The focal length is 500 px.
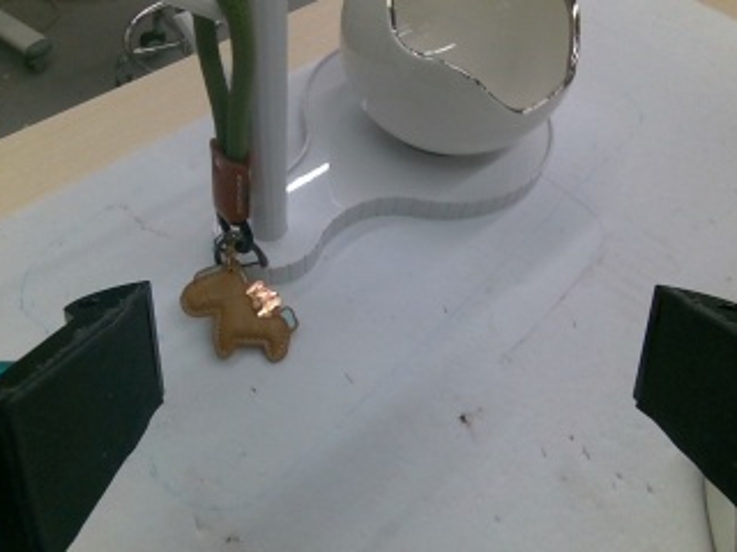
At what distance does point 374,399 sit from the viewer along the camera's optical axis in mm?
237

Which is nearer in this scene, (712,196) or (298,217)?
(298,217)

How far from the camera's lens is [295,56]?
39.6 centimetres

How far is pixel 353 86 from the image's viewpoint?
27.9 centimetres

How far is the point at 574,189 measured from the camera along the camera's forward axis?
329 millimetres

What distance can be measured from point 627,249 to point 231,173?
0.784 ft

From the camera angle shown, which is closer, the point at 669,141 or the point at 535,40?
the point at 535,40

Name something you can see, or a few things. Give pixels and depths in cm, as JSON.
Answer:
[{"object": "white mat", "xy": [436, 380], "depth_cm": 24.6}, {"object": "green strap", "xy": [238, 79], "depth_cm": 16.8}, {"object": "white post", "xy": [266, 113], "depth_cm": 19.2}]

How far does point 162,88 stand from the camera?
1.186 feet

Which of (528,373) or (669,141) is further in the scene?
(669,141)

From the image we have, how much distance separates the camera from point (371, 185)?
291 mm

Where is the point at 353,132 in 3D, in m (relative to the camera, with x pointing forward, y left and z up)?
(0.314, 0.010, 0.090)

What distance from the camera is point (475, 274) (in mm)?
282

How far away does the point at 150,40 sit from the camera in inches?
48.12

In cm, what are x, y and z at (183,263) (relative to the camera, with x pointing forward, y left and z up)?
(26.3, 9.9, 0.7)

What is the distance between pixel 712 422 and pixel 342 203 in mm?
220

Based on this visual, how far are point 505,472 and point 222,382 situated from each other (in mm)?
136

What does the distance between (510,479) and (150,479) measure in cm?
15.6
